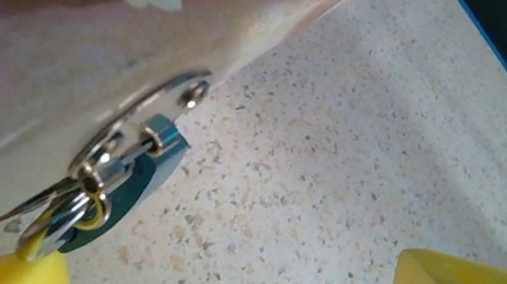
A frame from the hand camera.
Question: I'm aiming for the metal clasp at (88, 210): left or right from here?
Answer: left

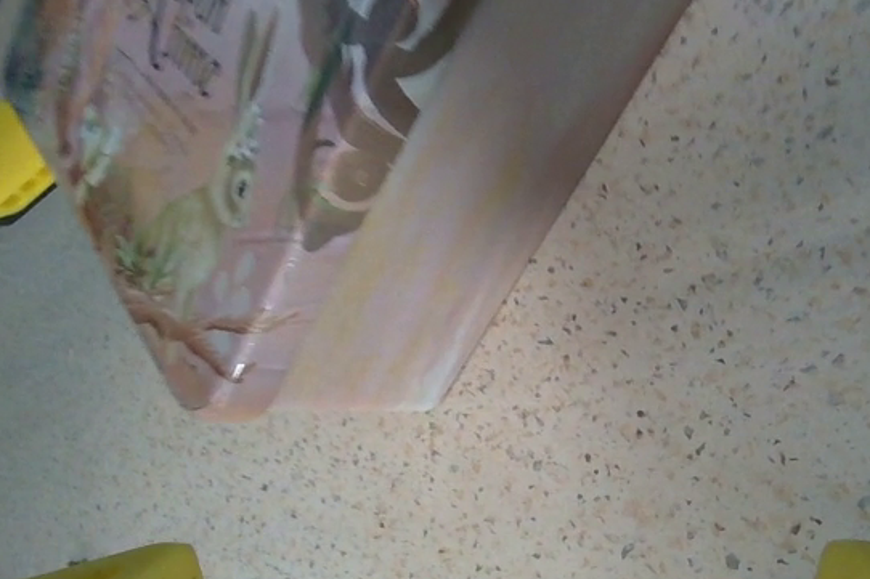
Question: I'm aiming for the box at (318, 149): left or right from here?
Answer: left

